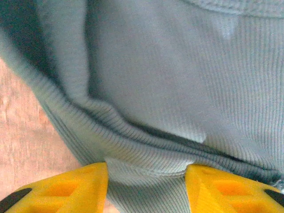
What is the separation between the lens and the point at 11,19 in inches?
2.53

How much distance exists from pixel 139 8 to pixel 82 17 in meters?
0.022

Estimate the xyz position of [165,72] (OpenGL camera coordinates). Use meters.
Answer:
(0.009, 0.015, -0.077)

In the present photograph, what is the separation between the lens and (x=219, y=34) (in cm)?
7.3

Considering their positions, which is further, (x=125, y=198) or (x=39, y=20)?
(x=125, y=198)

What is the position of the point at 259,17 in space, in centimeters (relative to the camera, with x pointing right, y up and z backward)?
(4.7, 3.7, -7.1)

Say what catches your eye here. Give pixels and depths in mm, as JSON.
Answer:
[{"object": "ribbed cloth", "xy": [177, 80], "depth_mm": 79}]

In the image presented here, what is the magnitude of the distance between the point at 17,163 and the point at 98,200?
5.2cm

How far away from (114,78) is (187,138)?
0.045 m

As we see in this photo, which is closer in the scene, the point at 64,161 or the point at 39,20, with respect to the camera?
the point at 39,20

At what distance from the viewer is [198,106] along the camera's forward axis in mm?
82

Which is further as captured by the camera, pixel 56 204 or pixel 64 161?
pixel 64 161

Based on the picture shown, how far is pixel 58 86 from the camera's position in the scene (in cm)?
7.4

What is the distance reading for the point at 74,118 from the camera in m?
0.076

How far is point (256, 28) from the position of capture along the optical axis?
7.2 cm

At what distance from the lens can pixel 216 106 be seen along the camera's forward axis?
0.083m

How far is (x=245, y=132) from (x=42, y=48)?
10.2 centimetres

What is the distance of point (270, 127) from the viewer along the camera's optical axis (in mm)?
86
